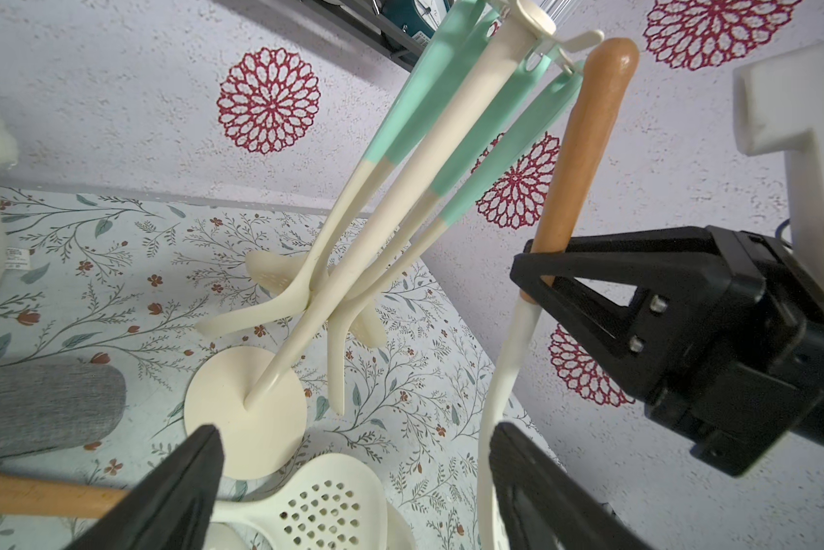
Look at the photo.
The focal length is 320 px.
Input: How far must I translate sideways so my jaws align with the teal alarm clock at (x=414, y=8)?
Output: My estimate is 6.0 cm right.
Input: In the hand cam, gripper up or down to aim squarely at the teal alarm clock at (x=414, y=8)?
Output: Go up to aim at the teal alarm clock at (x=414, y=8).
